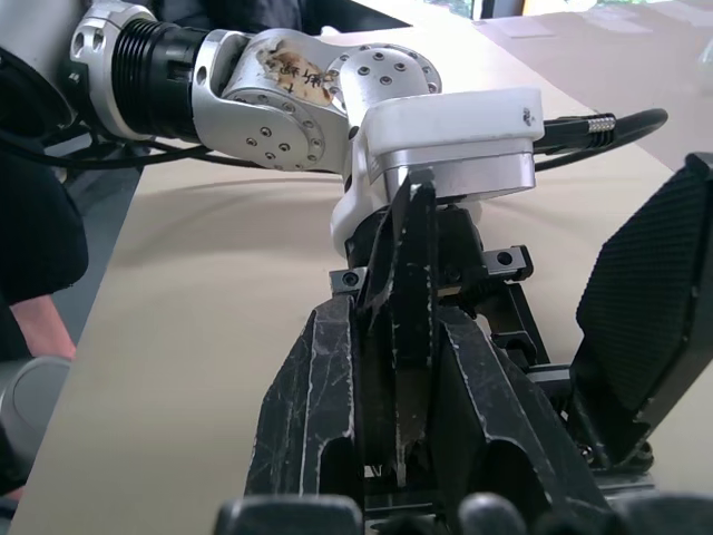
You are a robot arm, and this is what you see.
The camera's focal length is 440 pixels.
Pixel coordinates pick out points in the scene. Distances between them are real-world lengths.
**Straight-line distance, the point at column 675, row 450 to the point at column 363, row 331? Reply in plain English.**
Around 0.134 meters.

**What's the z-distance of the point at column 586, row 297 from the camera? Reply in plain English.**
About 0.100 meters.

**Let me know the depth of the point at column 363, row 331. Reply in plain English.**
About 0.081 meters from the camera.

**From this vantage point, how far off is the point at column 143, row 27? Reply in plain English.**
Its depth is about 0.210 meters.

